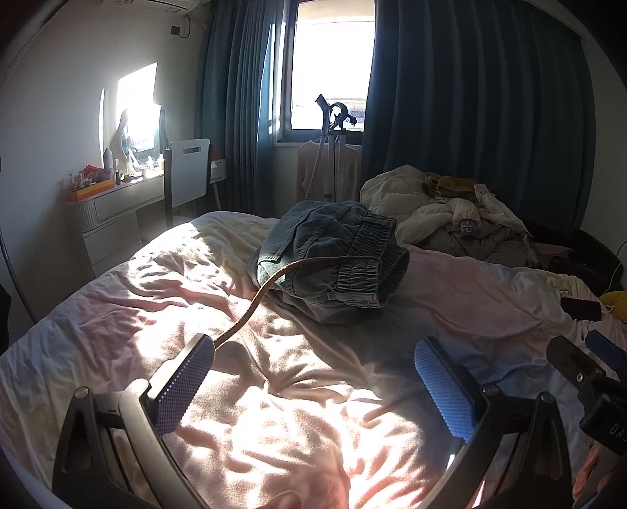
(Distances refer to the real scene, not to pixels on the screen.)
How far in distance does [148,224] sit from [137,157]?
0.508 m

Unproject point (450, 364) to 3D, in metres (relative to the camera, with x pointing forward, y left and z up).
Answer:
(0.078, -0.054, -0.039)

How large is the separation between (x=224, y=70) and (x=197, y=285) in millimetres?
1882

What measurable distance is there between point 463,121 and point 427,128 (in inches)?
9.77

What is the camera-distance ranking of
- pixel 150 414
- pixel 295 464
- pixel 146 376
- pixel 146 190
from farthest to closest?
1. pixel 146 190
2. pixel 146 376
3. pixel 295 464
4. pixel 150 414

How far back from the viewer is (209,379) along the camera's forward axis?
241 millimetres

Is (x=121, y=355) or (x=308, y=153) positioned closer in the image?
(x=121, y=355)

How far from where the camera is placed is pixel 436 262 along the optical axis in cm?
48.3

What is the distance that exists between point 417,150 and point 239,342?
1.414 m

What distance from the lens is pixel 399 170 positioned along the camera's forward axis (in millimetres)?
1241

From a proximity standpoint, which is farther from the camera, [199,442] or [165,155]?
[165,155]

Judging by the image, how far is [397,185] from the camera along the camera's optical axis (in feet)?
3.465

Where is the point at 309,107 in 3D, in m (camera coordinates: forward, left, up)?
(1.479, 0.028, 1.169)

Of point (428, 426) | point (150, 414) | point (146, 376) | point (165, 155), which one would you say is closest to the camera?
point (150, 414)

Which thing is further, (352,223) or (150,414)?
(352,223)

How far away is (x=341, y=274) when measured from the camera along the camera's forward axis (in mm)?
287

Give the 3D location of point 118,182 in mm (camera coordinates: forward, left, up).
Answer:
(923, 1062, 457)

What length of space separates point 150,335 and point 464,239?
105.5 centimetres

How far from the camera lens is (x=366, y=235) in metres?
0.357

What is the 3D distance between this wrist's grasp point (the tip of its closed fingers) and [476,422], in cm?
9.7

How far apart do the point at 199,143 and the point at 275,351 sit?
1216mm

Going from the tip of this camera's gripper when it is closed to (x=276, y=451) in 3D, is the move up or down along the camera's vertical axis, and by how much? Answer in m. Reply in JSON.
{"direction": "down", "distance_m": 0.141}

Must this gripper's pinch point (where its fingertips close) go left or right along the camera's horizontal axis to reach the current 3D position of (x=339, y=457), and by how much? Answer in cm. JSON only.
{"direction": "right", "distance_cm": 2.5}

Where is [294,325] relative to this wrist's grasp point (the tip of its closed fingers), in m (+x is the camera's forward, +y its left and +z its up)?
(0.209, 0.026, -0.050)

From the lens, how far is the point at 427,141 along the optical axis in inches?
45.44

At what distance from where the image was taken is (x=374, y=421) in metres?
0.203

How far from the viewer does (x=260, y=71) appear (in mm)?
1217
